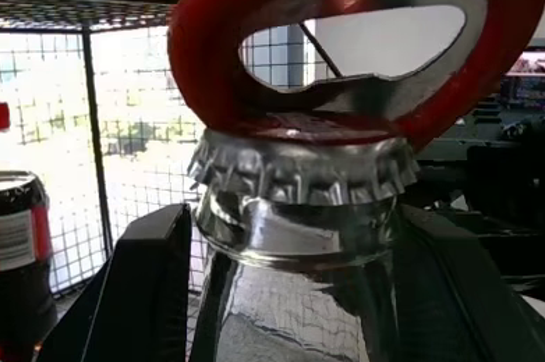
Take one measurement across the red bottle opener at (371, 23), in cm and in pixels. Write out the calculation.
Actual size ≈ 4.0 cm
Endpoints: (173, 14), (533, 31)
Size in pixels = √((533 - 173)² + (31 - 14)²) = 360 px
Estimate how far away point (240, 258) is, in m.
0.079
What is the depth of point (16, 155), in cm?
32.0
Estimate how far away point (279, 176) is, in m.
0.071
